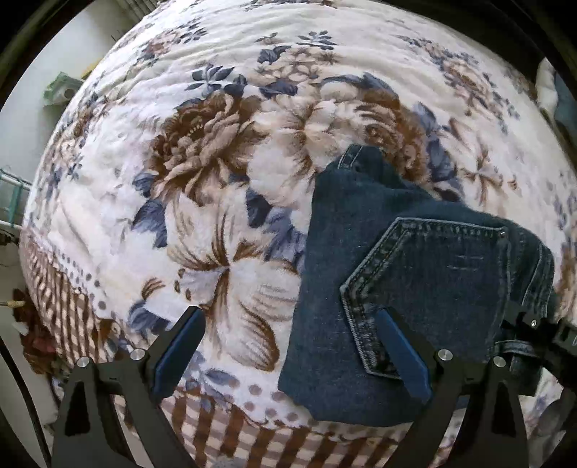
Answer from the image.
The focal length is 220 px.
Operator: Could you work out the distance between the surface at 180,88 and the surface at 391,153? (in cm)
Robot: ~29.8 centimeters
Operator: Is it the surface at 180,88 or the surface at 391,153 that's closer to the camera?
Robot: the surface at 391,153
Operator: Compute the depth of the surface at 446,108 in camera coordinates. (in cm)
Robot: ~18.6 centimeters
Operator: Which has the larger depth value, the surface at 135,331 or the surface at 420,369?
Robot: the surface at 135,331
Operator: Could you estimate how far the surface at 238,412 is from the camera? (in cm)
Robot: ~15.7 centimeters
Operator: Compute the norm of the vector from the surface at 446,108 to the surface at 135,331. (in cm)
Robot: ~45.0 centimeters
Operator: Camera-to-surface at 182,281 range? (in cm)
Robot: ~18.7 centimeters
